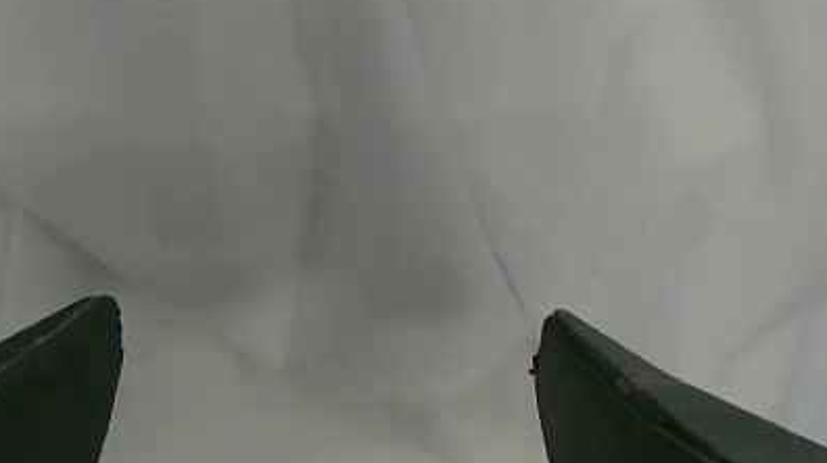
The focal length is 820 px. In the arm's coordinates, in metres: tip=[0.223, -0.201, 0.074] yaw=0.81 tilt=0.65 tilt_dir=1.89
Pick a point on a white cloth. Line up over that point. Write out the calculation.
White cloth: at (395, 36)
Where the gripper would land: (257, 228)
Offset right in the image ~ 0.034 m
Offset up in the image ~ 0.045 m
Image right, in the arm's axes = (cos(yaw), sin(yaw)) = (cos(0.81), sin(0.81)) = (0.689, 0.724)
Image up, in the arm's axes = (-sin(yaw), cos(yaw)) = (-0.724, 0.689)
Move = offset right * image right + offset up * image up = 0.034 * (0.689, 0.724) + 0.045 * (-0.724, 0.689) = (-0.009, 0.056) m
Target = tip + move = (0.223, -0.201) + (-0.009, 0.056) = (0.214, -0.145) m
Length of the move = sqrt((-0.009)**2 + 0.056**2) = 0.057 m
Lined up before the move (within 0.02 m)? 0.057 >= 0.02, so no
